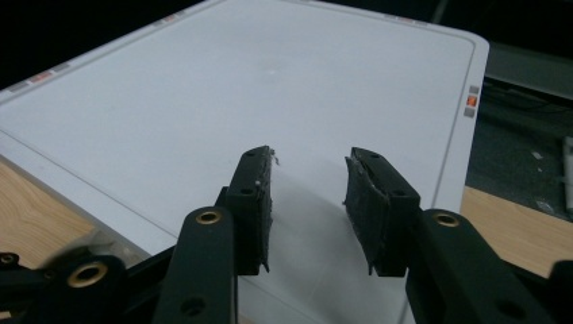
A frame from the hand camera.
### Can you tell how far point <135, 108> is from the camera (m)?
0.165 metres

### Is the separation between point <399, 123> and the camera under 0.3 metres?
Yes

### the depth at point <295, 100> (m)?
0.173 metres

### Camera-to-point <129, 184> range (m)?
0.128 metres

